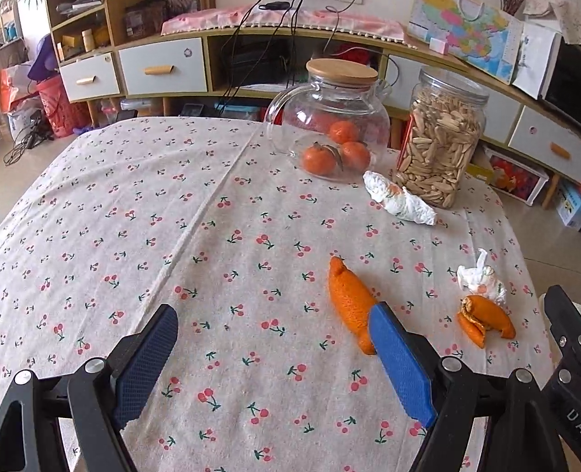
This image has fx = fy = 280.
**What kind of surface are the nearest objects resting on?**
A table with a cherry-print cloth

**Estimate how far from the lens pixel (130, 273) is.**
Pixel (130, 273) sits about 0.232 meters away.

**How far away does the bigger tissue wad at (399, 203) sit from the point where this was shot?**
Depth: 0.280 meters.

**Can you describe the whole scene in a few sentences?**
A gripper with blue finger pads reaches over a table covered in a white cloth printed with red cherries. Pieces of orange peel and crumpled white tissues lie on it, with a wooden-lidded glass pot of orange fruit and a jar of peanuts in their shells farther back. Behind the table is a low wooden cabinet with white drawers and dark cables hanging down.

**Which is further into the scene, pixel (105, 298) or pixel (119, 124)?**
I'd go with pixel (119, 124).

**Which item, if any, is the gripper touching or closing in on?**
An orange peel, at the right finger

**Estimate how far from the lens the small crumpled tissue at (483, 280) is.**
Approximately 0.215 meters.

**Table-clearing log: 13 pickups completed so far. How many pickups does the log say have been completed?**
13 pickups

